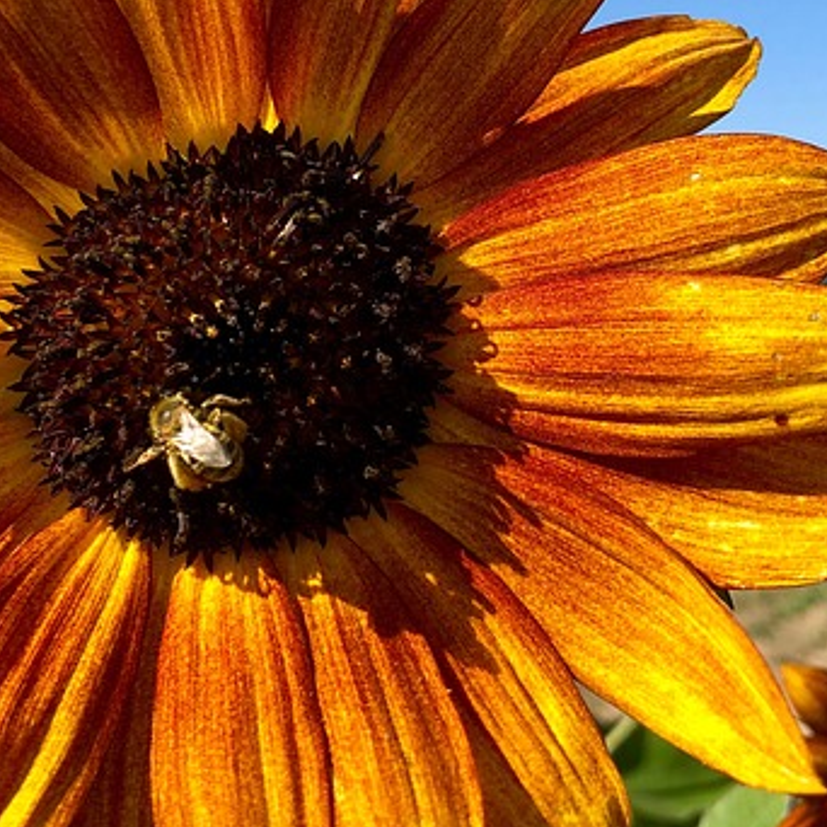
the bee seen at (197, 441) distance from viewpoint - 23.6 cm
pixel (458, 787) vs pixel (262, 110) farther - pixel (262, 110)
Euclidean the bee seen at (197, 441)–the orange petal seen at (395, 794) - 4.3 cm
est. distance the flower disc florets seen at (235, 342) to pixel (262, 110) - 3.0 cm
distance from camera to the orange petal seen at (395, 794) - 22.6 cm
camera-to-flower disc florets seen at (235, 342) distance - 25.2 cm
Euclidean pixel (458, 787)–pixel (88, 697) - 4.1 cm
